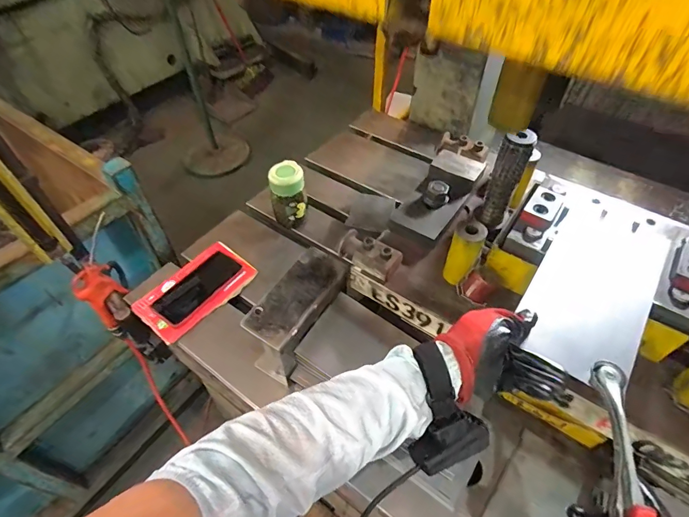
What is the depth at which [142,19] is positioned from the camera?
2.306 m

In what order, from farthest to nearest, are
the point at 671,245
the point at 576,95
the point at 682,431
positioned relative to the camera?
1. the point at 671,245
2. the point at 682,431
3. the point at 576,95

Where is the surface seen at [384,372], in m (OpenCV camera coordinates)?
(0.036, 0.101, 0.358)

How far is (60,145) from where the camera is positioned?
1013 mm

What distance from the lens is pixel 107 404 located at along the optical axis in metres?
1.235

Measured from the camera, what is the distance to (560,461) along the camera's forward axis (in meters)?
0.534

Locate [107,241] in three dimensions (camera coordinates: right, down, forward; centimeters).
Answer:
(-56.5, -4.0, 95.9)

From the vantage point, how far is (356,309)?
2.041 ft

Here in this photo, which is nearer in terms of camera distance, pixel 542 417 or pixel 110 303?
pixel 542 417

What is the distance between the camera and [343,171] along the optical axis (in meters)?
0.984

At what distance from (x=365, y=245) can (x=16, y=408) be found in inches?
39.34

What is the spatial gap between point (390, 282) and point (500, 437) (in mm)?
266

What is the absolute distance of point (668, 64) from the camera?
0.143m

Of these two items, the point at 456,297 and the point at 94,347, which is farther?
the point at 94,347

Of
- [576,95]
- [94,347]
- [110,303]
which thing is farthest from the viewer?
[94,347]

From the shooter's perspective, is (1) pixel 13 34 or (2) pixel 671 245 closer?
(2) pixel 671 245

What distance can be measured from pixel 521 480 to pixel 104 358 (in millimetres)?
1079

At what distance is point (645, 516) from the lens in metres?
0.294

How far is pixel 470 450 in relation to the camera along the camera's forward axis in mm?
363

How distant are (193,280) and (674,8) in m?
0.714

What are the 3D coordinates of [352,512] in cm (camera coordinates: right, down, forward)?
(2.3, 74.3, 117.8)

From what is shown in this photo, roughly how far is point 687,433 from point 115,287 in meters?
0.864
